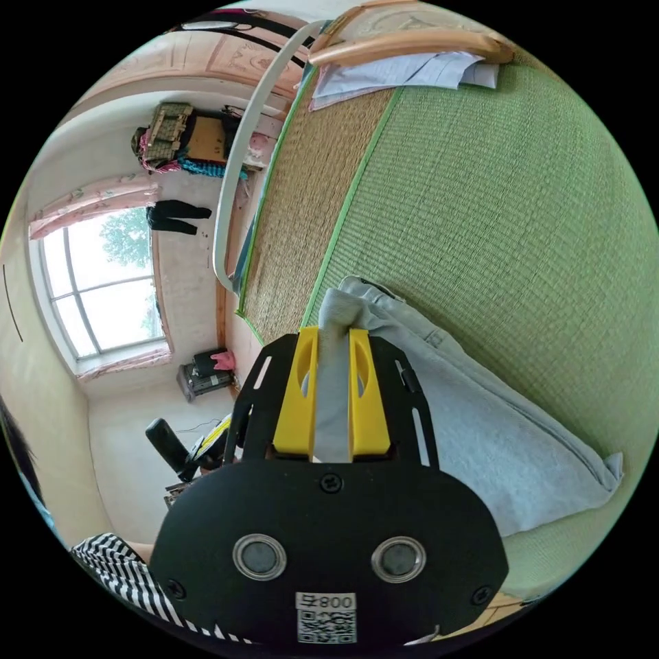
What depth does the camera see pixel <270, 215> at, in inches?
15 inches from the camera.
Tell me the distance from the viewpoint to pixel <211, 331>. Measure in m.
Close to 2.84 metres.
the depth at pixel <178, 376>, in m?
It's roughly 2.88 metres from the lens.
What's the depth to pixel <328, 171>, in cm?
Close to 25 centimetres.
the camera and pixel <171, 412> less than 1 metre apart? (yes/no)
no
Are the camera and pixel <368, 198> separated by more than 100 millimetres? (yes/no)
yes
